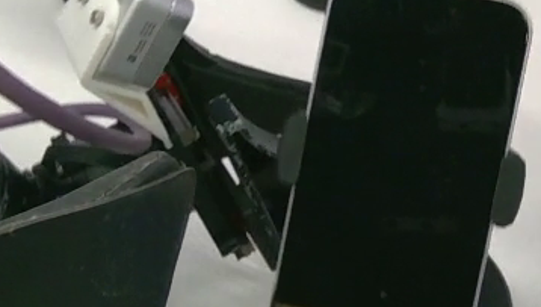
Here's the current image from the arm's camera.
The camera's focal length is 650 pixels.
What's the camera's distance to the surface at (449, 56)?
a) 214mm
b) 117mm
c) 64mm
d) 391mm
a)
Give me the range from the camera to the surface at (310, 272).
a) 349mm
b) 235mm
b)
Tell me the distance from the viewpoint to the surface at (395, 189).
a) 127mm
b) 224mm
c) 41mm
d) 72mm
b)
